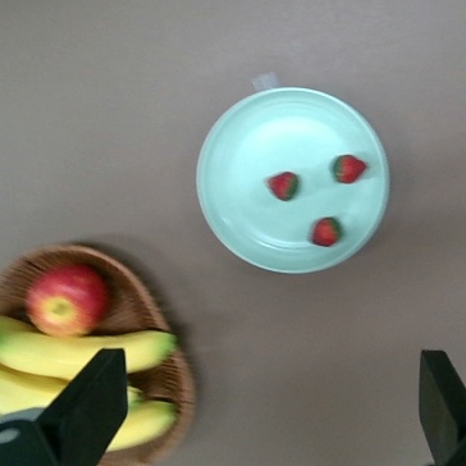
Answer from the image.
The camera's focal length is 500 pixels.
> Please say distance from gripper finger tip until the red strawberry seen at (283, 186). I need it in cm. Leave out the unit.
35.6
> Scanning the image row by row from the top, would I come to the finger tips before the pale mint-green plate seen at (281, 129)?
No
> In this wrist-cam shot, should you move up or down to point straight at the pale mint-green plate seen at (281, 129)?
up
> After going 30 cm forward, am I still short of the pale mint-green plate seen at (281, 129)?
Yes
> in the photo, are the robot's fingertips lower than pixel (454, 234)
Yes
